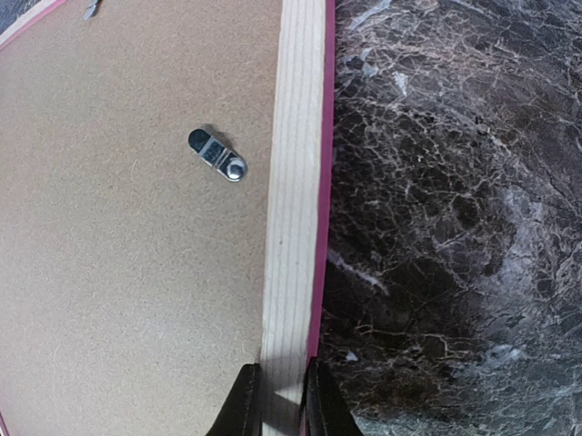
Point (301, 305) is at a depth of 9 centimetres.
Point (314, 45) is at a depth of 9 centimetres.
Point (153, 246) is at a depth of 12 centimetres.
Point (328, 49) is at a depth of 9 centimetres.
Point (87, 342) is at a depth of 13 centimetres.
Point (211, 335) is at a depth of 11 centimetres.
